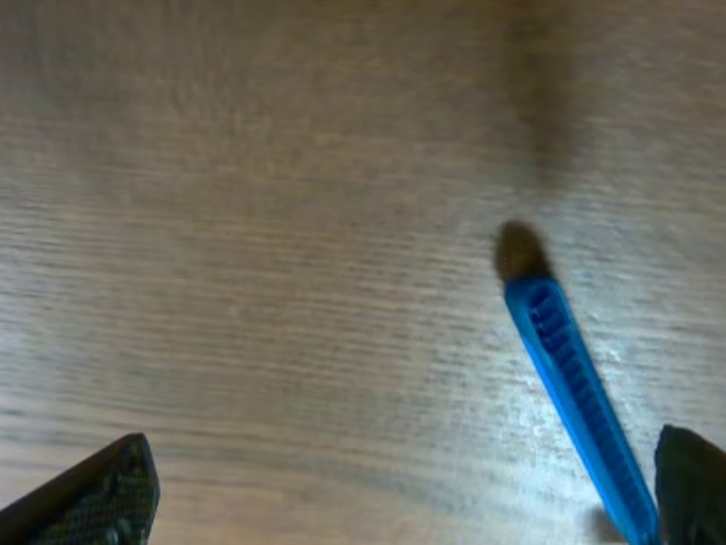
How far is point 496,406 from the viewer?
5.80 inches

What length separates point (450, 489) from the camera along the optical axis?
0.531ft

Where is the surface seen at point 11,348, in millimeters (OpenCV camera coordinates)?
(-92, 20, 154)

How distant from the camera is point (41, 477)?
0.175 m

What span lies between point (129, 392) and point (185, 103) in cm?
8.1

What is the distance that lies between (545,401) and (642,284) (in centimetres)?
3.9

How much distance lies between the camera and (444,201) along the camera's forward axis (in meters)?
0.124

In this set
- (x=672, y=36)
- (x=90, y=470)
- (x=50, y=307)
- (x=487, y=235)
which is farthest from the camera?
(x=50, y=307)

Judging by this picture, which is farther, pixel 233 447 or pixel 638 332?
pixel 233 447

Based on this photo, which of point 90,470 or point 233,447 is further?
point 233,447

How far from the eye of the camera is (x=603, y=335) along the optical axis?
0.135 meters

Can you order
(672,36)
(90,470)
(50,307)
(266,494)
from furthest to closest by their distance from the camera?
1. (266,494)
2. (50,307)
3. (672,36)
4. (90,470)

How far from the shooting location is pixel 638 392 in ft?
0.464

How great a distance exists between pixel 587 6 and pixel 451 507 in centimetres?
13.3

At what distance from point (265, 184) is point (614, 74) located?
76 millimetres

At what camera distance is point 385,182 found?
0.124 metres

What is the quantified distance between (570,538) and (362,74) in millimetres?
143

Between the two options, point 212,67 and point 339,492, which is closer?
point 212,67

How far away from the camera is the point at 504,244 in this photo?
127 mm

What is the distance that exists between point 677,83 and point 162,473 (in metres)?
0.165

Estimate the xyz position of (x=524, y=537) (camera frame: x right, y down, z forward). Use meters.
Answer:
(0.048, 0.078, 0.168)

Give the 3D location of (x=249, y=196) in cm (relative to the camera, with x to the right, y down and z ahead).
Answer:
(-2.5, -1.7, 12.9)

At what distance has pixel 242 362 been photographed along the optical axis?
0.489 ft
